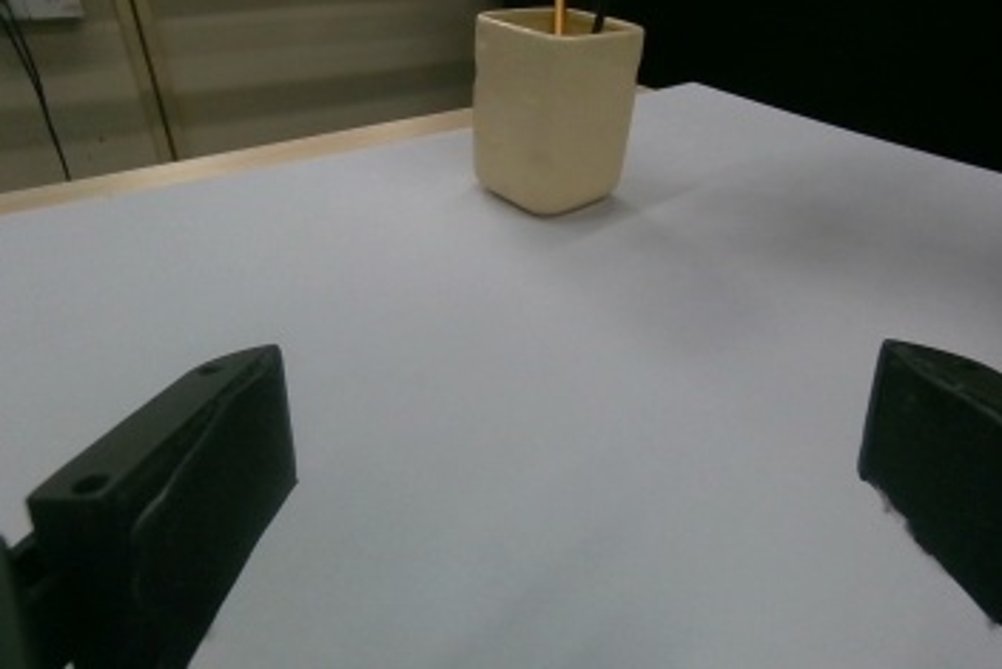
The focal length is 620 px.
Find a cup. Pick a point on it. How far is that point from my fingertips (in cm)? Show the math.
Where the fingertips would meet: pixel (569, 368), depth ≈ 11.4 cm
Cup: pixel (559, 106), depth ≈ 35.4 cm
Forward = object depth - fingertip depth = 35.4 - 11.4 = 24.0 cm
Right of the fingertips ≈ 1.5 cm
Down from the fingertips ≈ -13.4 cm
Distance = √(forward² + right² + down²) = √(24.0² + 1.5² + (-13.4)²) = 27.5 cm
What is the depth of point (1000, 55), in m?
0.745
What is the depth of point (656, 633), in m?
0.181
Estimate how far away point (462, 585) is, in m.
0.190
